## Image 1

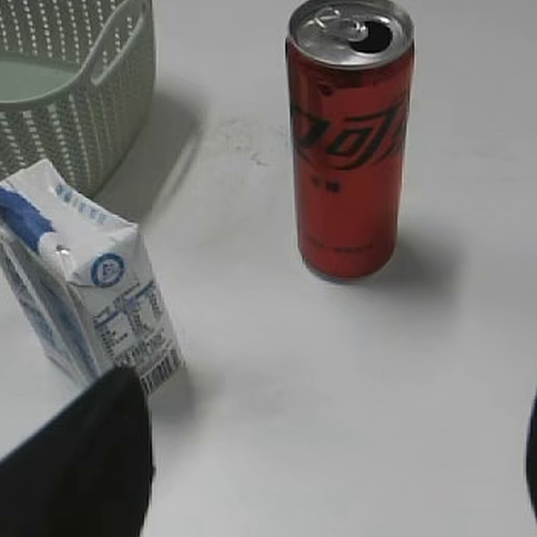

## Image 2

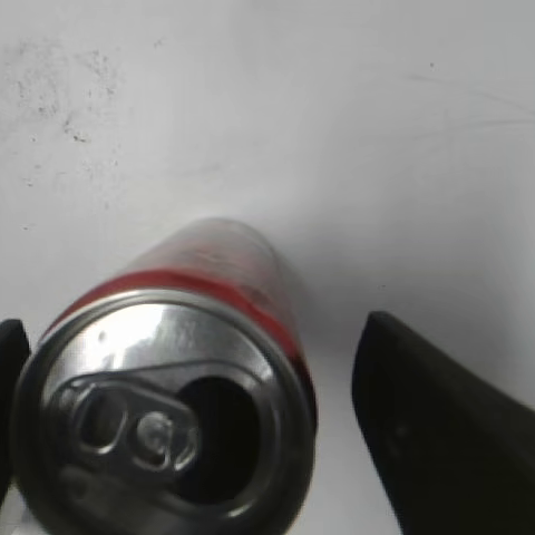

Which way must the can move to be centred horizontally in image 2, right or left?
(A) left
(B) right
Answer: B
